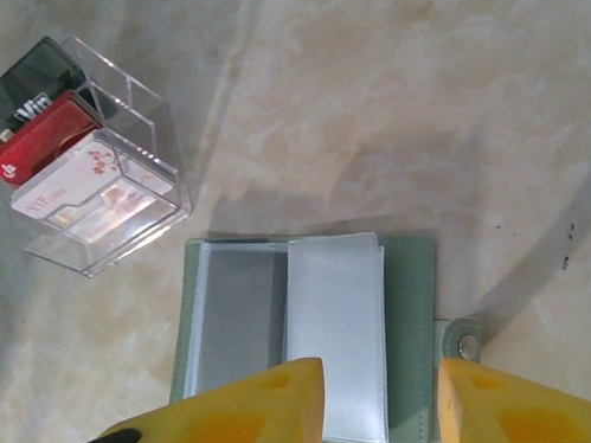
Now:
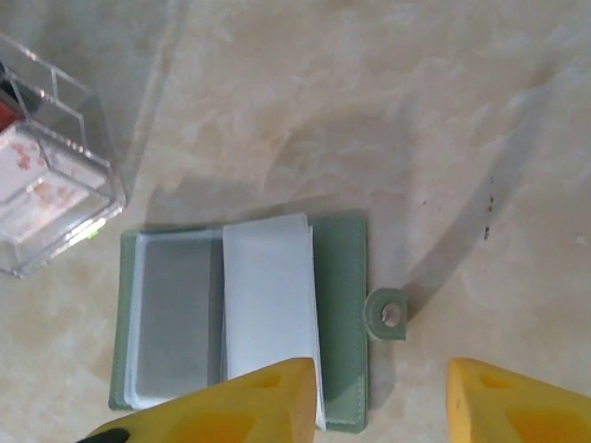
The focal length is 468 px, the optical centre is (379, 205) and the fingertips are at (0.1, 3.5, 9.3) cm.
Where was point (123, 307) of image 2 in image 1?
[186, 313]
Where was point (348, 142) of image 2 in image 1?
[418, 159]
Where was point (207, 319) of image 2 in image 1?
[268, 331]
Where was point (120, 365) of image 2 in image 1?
[180, 371]
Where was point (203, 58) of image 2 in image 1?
[271, 68]
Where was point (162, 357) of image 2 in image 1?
[222, 365]
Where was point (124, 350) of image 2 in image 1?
[185, 355]
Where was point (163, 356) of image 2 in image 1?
[222, 365]
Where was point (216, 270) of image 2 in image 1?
[278, 283]
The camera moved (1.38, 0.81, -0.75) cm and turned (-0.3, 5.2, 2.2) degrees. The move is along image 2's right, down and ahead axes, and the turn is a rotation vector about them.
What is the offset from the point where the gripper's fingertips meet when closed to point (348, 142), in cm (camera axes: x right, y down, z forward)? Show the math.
In image 1: (418, 159)
Lens distortion: small
Corrected for the turn = (418, 159) rotated by (0.3, -5.2, -2.2) degrees = (374, 156)
Shift in x = 374 - 348 = 26 px
Pixels from centre = 374 - 379 = -5 px
Depth = (focal length * move right - pixels from centre * move ahead) / shift = (468 * 1.38 - (-5) * (-0.75)) / 26 = (645.84 - 3.75) / 26 = 642.09 / 26 = 24.7 cm
Right of the camera = (x - centre x) * depth / focal length = (348 - 379) * 24.7 / 468 = -1.6 cm
Down from the camera = (y - centre y) * depth / focal length = (142 - 205) * 24.7 / 468 = -3.3 cm
From the fingertips = (right, down, depth) - fingertips = (-1.6, -3.3, 24.7) - (0.1, 3.5, 9.3) = (-1.7, -6.8, 15.4) cm
Between the fingers? no
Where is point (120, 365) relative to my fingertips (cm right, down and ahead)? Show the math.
In image 1: (180, 371)
Lens distortion: small
Corrected for the turn = (180, 371) rotated by (0.3, -5.2, -2.2) degrees = (135, 384)
Shift in y = 384 - 365 = 19 px
Pixels from centre = 384 - 205 = 179 px
Depth = (focal length * move down - pixels from centre * move ahead) / shift = (468 * 0.81 - 179 * (-0.75)) / 19 = (379.08 - (-134.25)) / 19 = 513.33 / 19 = 27.0 cm
Right of the camera: about -15.2 cm
Down from the camera: about 9.4 cm
From the fingertips = (right, down, depth) - fingertips = (-15.2, 9.4, 27.0) - (0.1, 3.5, 9.3) = (-15.3, 5.9, 17.7) cm
Between the fingers? no
